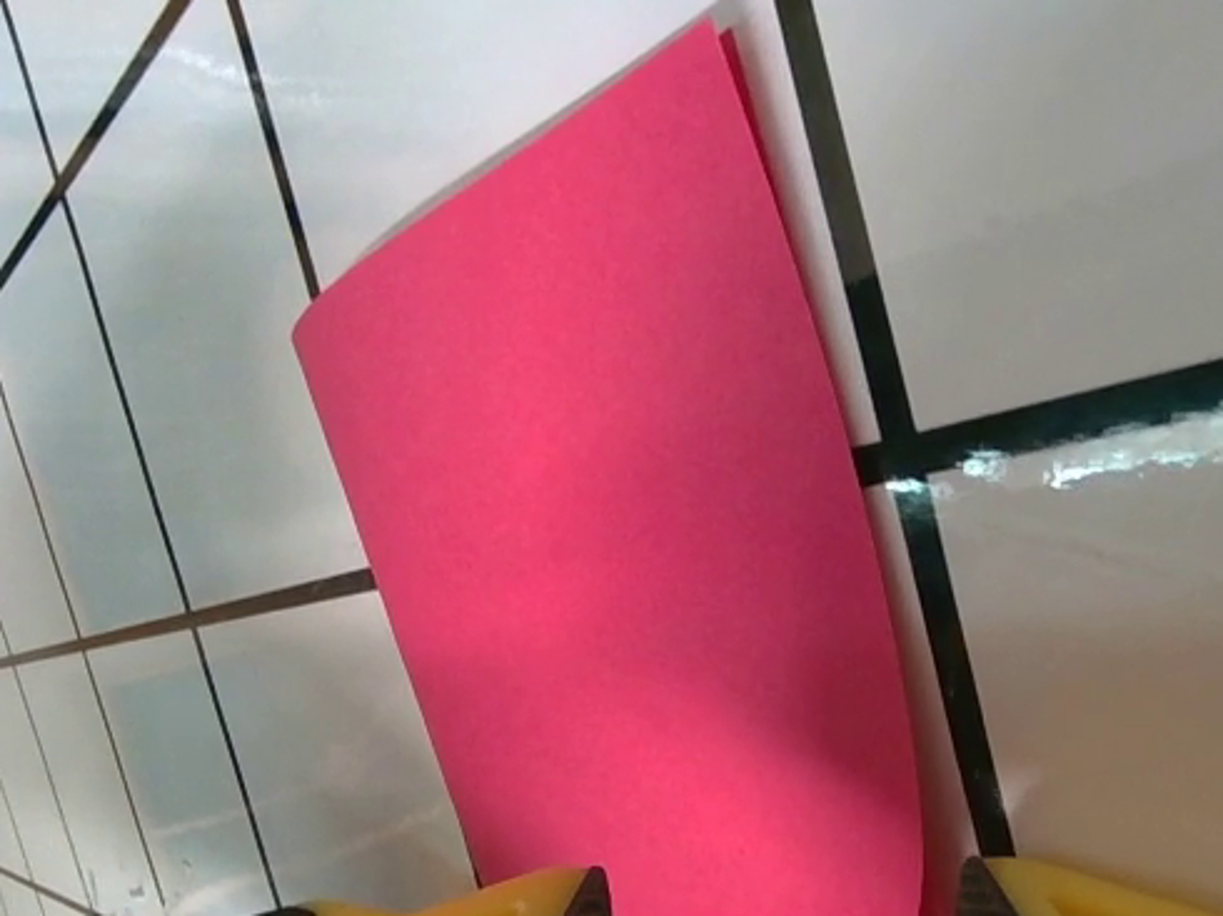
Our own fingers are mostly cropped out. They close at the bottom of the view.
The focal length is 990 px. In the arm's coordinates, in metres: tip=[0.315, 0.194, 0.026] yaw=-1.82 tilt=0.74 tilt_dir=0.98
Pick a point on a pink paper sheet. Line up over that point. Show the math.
Pink paper sheet: at (572, 383)
Going straight down, the gripper lands at: (870, 853)
Offset right in the image ≈ -0.042 m
Offset up in the image ≈ 0.047 m
Image right, in the arm's axes = (cos(yaw), sin(yaw)) = (cos(-1.82), sin(-1.82)) = (-0.247, -0.969)
Image up, in the arm's axes = (-sin(yaw), cos(yaw)) = (0.969, -0.247)
Move = offset right × image right + offset up × image up = -0.042 × (-0.247, -0.969) + 0.047 × (0.969, -0.247) = (0.056, 0.029) m
New position = tip + move = (0.315, 0.194) + (0.056, 0.029) = (0.371, 0.223) m
Distance to move = √(0.056² + 0.029²) = 0.063 m
Lined up already (within 0.02 m)? 0.063 ≥ 0.02, so no
